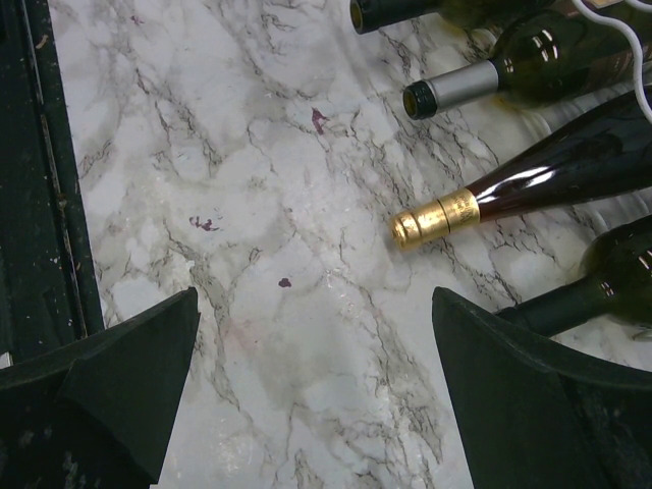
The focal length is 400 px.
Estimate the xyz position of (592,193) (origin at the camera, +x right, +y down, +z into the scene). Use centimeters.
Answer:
(19.3, -4.0, 29.0)

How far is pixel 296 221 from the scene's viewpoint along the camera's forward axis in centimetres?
32.6

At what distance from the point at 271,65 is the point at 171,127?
0.11 metres

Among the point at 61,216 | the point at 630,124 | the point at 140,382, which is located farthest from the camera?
the point at 61,216

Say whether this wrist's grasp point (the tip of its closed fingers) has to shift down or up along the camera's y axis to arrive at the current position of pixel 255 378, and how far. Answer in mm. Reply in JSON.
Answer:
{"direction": "down", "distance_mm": 77}

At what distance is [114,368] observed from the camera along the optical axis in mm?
93

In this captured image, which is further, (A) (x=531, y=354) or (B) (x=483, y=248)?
(B) (x=483, y=248)

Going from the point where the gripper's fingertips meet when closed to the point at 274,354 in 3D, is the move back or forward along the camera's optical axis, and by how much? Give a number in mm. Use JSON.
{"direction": "forward", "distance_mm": 149}

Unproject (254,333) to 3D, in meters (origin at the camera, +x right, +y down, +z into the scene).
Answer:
(-0.057, 0.065, 0.302)

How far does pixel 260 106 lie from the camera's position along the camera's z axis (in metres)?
0.35

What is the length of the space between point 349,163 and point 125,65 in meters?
0.23

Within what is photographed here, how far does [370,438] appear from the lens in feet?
0.93

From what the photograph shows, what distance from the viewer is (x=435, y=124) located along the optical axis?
0.35 meters

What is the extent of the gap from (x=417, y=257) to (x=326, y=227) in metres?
0.08

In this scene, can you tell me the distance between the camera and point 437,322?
0.14m

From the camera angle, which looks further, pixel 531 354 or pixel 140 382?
pixel 140 382

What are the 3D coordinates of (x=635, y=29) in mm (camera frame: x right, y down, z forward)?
(231, -165, 298)

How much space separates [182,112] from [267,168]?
0.09 m

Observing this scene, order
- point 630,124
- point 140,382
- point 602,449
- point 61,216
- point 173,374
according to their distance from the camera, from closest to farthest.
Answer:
point 602,449 < point 140,382 < point 173,374 < point 630,124 < point 61,216

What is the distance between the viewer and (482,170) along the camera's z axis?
34.3cm

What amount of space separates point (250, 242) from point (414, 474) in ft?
0.68

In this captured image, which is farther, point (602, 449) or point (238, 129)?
point (238, 129)

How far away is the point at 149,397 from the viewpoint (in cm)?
10.9

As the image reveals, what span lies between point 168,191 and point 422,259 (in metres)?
0.22

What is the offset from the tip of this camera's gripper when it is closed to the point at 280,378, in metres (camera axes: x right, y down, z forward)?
(-0.030, 0.077, 0.144)

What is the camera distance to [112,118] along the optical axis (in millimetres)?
347

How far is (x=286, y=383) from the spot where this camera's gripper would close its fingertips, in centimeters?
16.6
